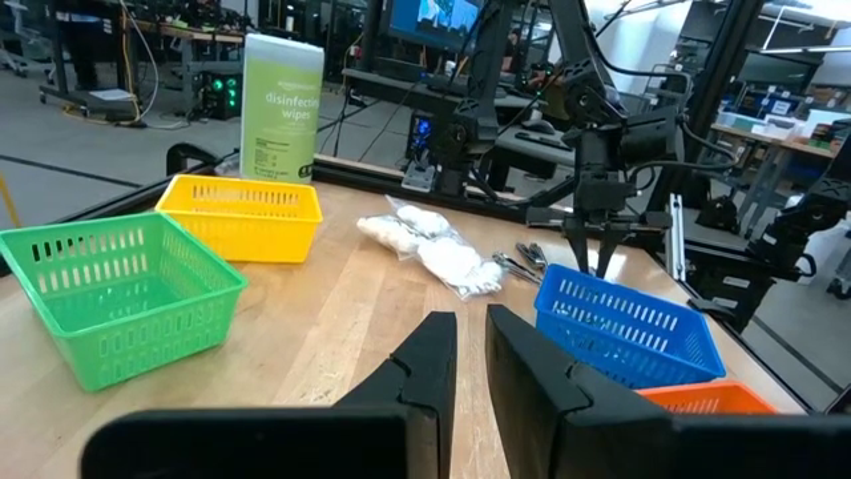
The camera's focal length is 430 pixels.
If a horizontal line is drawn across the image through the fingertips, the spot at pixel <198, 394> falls below it.
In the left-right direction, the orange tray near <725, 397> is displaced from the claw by 21.1 cm to the right.
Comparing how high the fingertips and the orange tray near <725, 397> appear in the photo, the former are higher.
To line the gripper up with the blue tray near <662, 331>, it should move 22.5 cm to the right and 17.5 cm down.
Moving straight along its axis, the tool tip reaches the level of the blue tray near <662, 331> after 28.1 cm.
